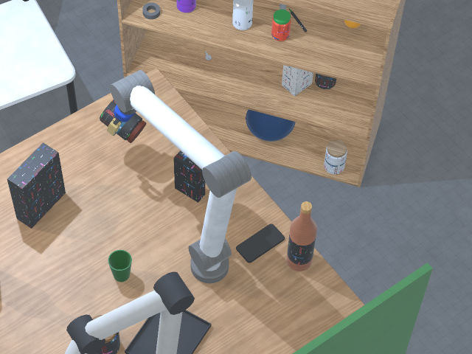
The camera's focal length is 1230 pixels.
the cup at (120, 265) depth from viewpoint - 3.58 metres.
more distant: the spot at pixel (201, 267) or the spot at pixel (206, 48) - The spot at pixel (206, 48).
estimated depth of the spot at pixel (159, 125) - 3.22 metres.
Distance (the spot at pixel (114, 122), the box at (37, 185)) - 0.29 metres.
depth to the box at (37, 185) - 3.54 metres.
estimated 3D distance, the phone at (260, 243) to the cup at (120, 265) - 0.42 metres.
